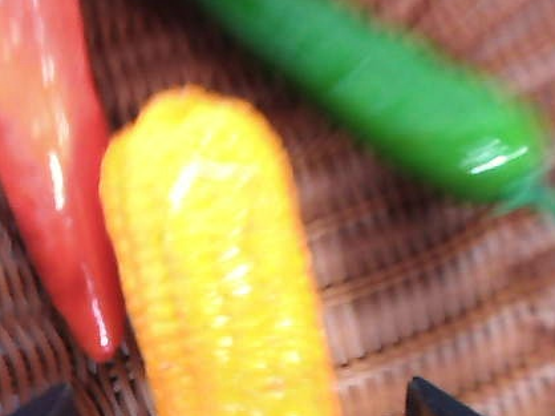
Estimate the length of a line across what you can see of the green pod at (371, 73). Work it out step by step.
True size ~ 2.9 cm
Edges: (341, 124), (396, 31)
Size in the image = sqrt((396 - 341)**2 + (124 - 31)**2) = 108 px
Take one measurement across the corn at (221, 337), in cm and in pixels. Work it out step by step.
True size ~ 4.5 cm
Edges: (142, 354), (322, 316)
Size in the image = sqrt((322 - 142)**2 + (354 - 316)**2) = 184 px
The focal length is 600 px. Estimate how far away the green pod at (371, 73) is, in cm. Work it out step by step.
Distance = focal length * true size / size in the image = 600 * 2.9 / 108 = 16.1 cm
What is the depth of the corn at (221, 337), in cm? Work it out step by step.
Distance = focal length * true size / size in the image = 600 * 4.5 / 184 = 14.7 cm
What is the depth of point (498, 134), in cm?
15.8
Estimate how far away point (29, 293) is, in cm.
16.4
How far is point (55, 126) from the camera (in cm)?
16.0
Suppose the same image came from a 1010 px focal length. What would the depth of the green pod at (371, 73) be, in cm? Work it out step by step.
Distance = focal length * true size / size in the image = 1010 * 2.9 / 108 = 27.1 cm
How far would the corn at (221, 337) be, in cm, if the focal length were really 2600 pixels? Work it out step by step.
Distance = focal length * true size / size in the image = 2600 * 4.5 / 184 = 63.6 cm
